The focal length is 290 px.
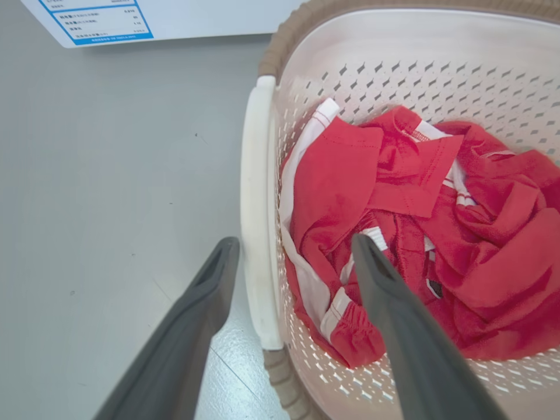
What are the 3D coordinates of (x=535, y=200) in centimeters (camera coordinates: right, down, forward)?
(18.1, -0.7, 18.6)

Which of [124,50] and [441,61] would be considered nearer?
[441,61]

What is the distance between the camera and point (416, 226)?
0.206 metres

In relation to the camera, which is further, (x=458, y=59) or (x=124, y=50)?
(x=124, y=50)

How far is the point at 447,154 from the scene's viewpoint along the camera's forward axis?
0.661ft

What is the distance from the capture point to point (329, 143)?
0.192 m

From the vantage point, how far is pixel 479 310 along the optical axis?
0.188 m

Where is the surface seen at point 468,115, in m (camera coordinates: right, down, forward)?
(0.148, -0.075, 0.216)

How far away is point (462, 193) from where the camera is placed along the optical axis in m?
0.213

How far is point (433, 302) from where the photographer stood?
209 mm

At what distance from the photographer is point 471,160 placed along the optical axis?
0.212 meters

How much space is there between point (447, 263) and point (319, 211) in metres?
0.105

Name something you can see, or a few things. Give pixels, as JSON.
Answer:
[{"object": "handle", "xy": [255, 221]}, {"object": "blue-edged label", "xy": [104, 21]}]

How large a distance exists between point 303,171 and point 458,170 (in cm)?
13.0

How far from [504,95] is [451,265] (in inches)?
5.15

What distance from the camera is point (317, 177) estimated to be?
7.45 inches

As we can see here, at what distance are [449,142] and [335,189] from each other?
9.5 cm
